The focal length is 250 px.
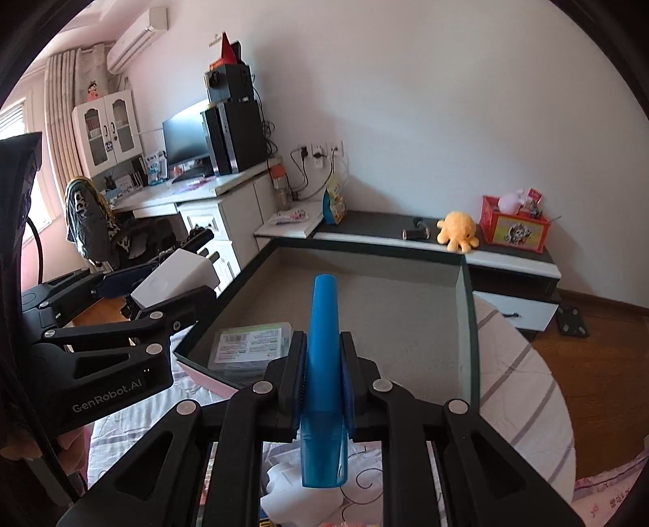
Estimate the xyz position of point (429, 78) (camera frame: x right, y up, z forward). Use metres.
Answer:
(0.495, 0.901, 0.776)

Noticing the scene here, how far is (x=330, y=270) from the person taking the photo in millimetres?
370

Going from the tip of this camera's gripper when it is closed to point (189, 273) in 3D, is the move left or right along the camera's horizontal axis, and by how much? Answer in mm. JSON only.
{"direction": "left", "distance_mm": 77}

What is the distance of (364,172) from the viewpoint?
118.5 cm

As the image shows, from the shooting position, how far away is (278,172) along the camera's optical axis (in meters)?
1.238

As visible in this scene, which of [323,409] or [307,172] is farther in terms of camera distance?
[307,172]

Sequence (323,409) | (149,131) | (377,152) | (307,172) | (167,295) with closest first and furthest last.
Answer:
(323,409), (167,295), (377,152), (307,172), (149,131)

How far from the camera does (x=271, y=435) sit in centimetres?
6.0

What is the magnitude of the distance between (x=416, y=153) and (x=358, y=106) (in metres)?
0.360

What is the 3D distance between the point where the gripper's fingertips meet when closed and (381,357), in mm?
140

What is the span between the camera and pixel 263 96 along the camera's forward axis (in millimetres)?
1091

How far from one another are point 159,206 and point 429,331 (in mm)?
1365

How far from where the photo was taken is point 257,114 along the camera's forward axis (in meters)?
1.080

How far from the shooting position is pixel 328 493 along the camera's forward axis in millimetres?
130

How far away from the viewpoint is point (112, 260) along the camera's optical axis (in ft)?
4.070

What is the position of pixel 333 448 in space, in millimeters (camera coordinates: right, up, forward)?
(5, -59, 72)

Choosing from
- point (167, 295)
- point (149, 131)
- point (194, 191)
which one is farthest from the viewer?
point (149, 131)

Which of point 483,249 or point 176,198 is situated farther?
point 176,198

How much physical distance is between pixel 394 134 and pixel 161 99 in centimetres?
175.3

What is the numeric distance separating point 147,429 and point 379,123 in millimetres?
1305

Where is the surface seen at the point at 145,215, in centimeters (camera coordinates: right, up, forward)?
(-104.6, 37.2, 120.4)

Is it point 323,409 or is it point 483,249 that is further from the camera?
point 483,249

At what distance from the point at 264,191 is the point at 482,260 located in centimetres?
107.1

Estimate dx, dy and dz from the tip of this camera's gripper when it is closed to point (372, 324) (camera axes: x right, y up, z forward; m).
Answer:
(0.060, -0.018, 0.155)

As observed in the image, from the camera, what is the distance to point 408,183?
1.133 m

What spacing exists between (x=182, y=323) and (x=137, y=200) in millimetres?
1753

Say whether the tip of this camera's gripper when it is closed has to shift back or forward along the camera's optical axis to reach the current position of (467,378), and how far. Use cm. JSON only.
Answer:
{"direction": "forward", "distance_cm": 4.6}
